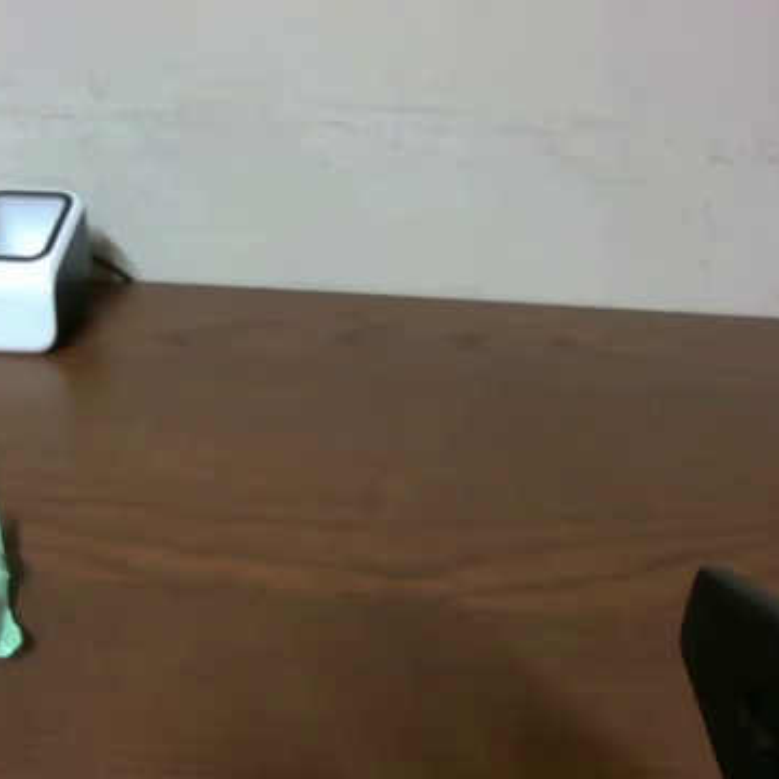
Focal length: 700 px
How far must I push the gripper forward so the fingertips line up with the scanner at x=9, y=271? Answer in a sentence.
The axial distance from the jaws to the scanner at x=9, y=271 is 39.1 cm.
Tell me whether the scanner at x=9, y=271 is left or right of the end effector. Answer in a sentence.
Compared with the jaws, the scanner at x=9, y=271 is off to the left.
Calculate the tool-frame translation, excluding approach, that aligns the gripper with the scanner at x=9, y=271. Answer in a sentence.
To line the gripper up with the scanner at x=9, y=271 in its own frame, it should move 20.8 cm to the left and 5.5 cm down.
